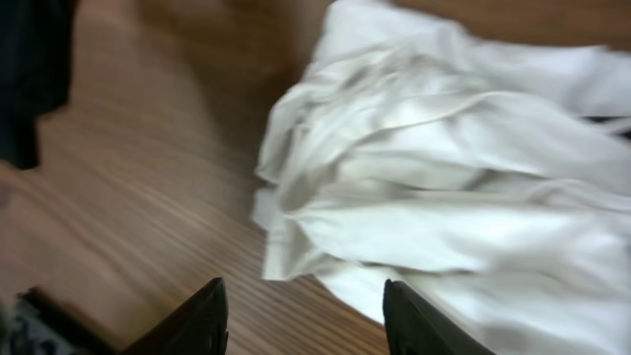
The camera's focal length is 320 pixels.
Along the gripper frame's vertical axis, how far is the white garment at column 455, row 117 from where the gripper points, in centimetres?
up 3.1 centimetres

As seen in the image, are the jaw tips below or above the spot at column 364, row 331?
above

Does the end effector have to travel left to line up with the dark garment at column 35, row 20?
yep

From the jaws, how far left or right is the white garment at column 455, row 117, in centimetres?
right 7.3 centimetres

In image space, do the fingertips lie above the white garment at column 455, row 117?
nope

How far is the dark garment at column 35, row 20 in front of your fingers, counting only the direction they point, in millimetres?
273 millimetres

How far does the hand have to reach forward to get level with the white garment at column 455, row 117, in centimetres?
9.0 centimetres

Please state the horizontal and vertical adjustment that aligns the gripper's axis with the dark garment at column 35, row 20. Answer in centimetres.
left 27.4 centimetres / up 8.1 centimetres

